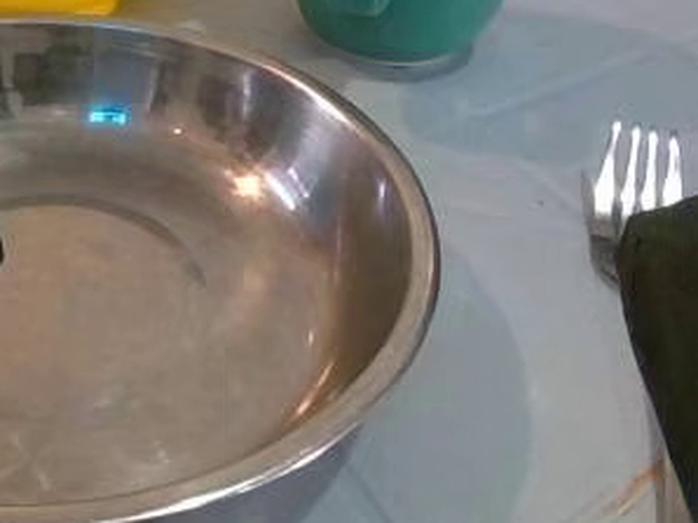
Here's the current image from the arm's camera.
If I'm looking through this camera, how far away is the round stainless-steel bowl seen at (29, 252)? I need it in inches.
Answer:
8.5 in
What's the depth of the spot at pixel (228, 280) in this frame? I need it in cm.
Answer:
22.0 cm
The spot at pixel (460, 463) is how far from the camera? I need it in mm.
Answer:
192 mm
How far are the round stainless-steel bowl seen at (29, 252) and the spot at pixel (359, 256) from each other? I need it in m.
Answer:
0.076 m
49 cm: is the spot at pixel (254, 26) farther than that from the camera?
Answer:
No
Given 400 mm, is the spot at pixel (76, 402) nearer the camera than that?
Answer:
Yes
